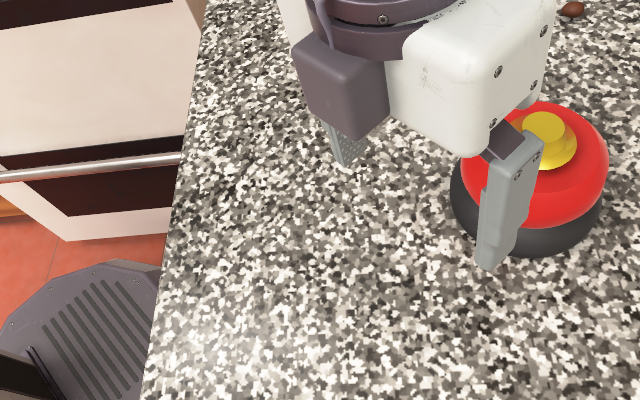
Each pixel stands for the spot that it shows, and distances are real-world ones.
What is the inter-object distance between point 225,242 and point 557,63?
0.317 meters

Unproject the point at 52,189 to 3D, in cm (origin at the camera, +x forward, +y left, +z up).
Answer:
(123.0, 65.7, 2.6)

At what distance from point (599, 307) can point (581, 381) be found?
0.050 meters

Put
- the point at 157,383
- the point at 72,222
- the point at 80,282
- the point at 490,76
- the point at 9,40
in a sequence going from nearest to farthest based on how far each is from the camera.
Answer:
the point at 490,76
the point at 157,383
the point at 9,40
the point at 80,282
the point at 72,222

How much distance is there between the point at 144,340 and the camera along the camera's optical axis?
1.067 meters

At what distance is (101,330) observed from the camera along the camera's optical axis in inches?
43.11

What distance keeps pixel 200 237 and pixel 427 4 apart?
0.946 ft

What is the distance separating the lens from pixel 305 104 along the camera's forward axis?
0.454 metres

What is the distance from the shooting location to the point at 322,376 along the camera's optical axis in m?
0.331

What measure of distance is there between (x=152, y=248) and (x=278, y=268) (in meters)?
1.201

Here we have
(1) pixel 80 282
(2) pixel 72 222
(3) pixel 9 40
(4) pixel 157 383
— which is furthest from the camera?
(2) pixel 72 222

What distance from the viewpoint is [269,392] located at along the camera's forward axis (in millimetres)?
332

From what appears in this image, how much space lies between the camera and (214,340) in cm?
35.7

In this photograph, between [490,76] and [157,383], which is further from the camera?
[157,383]

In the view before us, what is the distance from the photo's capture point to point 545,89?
41.5cm

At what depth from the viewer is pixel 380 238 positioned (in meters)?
0.374

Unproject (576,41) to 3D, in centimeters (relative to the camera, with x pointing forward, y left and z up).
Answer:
(43.5, -22.3, 13.8)

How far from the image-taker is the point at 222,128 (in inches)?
18.01

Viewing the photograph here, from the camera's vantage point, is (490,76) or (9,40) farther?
(9,40)

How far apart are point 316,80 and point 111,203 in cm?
122.3

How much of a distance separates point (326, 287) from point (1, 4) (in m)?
0.736

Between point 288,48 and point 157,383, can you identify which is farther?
point 288,48

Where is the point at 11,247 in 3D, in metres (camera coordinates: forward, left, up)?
(1.576, 0.972, -0.150)
